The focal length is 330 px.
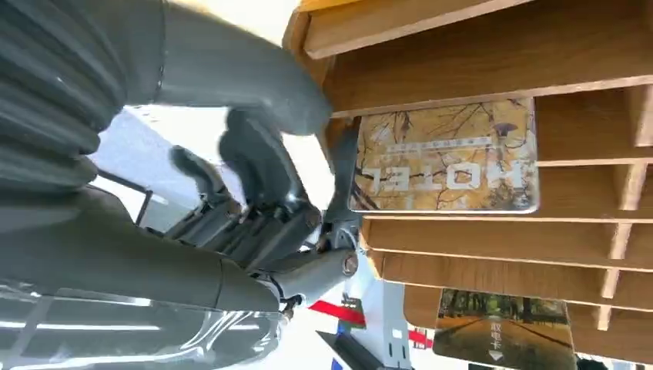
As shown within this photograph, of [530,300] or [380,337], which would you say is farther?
[380,337]

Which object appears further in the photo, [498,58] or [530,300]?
[530,300]

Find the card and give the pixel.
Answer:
(447, 157)

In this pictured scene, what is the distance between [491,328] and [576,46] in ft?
0.392

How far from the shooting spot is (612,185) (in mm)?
121

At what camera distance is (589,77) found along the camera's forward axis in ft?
0.306

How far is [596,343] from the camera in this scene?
0.522 feet

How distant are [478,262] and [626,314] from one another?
70 mm

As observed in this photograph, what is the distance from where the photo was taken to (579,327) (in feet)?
0.536

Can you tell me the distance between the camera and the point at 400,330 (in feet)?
4.469

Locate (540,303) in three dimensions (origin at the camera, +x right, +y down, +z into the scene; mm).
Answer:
(99, 53, 153)

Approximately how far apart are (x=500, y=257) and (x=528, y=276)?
0.097ft

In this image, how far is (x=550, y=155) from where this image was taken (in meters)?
0.113

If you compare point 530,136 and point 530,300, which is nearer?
point 530,136

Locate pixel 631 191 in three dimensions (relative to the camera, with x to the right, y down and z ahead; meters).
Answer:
(0.101, 0.001, 0.110)

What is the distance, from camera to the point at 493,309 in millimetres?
158

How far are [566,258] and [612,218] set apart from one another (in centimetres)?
2.6

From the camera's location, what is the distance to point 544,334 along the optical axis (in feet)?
0.467
